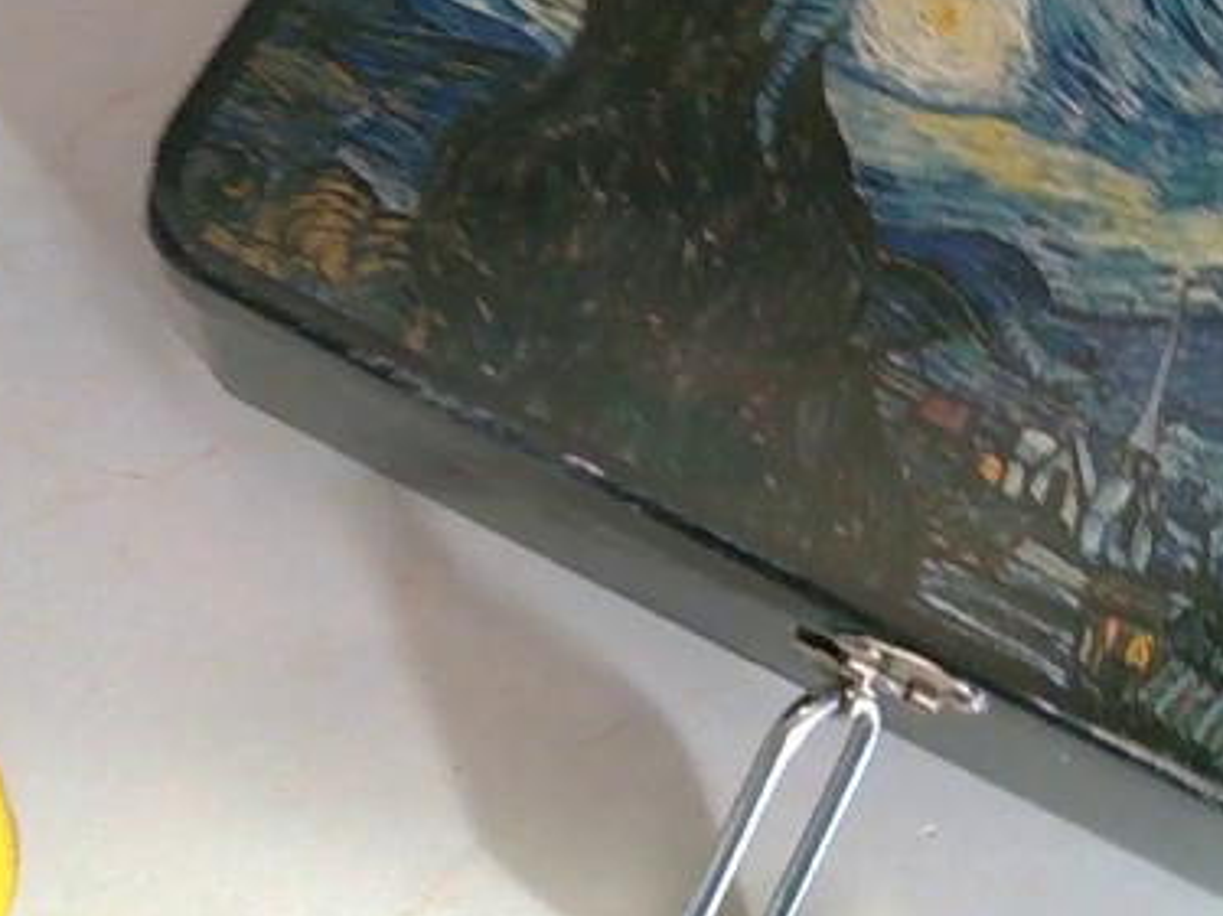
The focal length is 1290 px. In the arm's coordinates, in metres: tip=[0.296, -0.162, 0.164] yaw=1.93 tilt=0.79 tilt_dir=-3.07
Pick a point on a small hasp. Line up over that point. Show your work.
Small hasp: at (891, 676)
Spot straight below the gripper: (431, 755)
Gap right in the picture: about 0.055 m
Gap up in the picture: about 0.011 m
Picture right, in the arm's axes = (cos(yaw), sin(yaw)) = (cos(1.93), sin(1.93)) = (-0.352, 0.936)
Picture up, in the arm's axes = (-sin(yaw), cos(yaw)) = (-0.936, -0.352)
Move = gap right * picture right + gap up * picture up = 0.055 * (-0.352, 0.936) + 0.011 * (-0.936, -0.352) = (-0.030, 0.048) m
New position = tip + move = (0.296, -0.162) + (-0.030, 0.048) = (0.266, -0.114) m
Distance to move = sqrt((-0.030)^2 + 0.048^2) = 0.057 m
Lined up already (within 0.02 m)? 0.057 >= 0.02, so no
